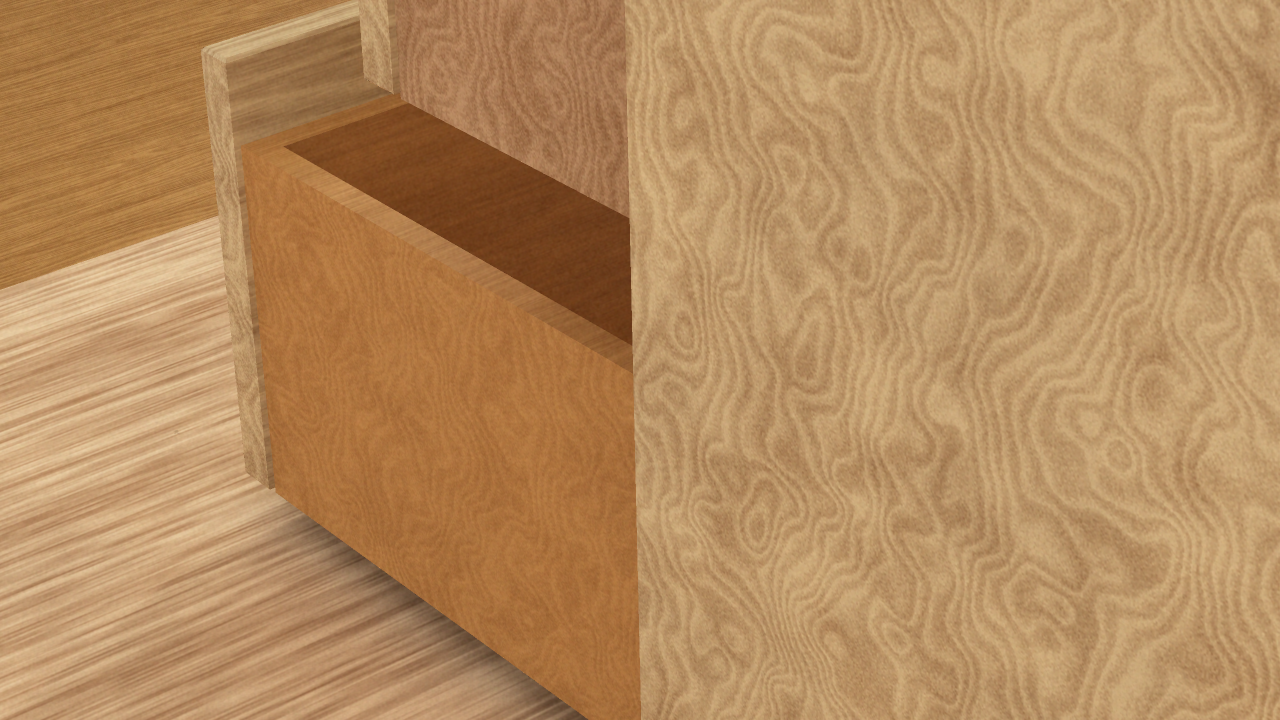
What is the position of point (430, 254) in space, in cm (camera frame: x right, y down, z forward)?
(-5.1, -2.6, 66.1)

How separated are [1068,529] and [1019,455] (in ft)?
0.051

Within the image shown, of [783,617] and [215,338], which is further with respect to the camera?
[215,338]

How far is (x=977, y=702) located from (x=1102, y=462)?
71 millimetres

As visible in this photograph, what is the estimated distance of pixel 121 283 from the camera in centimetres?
90.6

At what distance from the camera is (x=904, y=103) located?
0.478 metres

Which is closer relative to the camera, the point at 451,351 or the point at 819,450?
the point at 819,450

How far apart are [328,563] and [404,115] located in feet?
0.416

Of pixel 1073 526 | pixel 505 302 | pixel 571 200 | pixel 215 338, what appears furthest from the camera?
pixel 215 338

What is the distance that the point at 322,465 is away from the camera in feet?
2.434

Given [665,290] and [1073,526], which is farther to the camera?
[665,290]

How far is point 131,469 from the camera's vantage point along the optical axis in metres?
0.805

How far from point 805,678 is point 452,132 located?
245 millimetres

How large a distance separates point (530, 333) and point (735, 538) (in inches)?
3.77

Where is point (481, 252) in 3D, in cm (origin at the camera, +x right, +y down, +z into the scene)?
(-4.5, -3.1, 77.6)

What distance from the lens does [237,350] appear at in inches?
29.68

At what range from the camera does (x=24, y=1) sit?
306.4 centimetres

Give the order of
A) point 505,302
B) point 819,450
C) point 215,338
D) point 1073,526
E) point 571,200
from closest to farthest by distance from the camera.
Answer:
point 1073,526, point 819,450, point 505,302, point 571,200, point 215,338

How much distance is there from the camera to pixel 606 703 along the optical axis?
0.667 metres

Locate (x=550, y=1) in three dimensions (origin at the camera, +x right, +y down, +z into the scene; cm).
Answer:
(-1.9, -7.7, 58.5)

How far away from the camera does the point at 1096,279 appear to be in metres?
0.456

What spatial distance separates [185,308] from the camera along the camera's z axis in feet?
2.920

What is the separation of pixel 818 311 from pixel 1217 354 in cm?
9.8
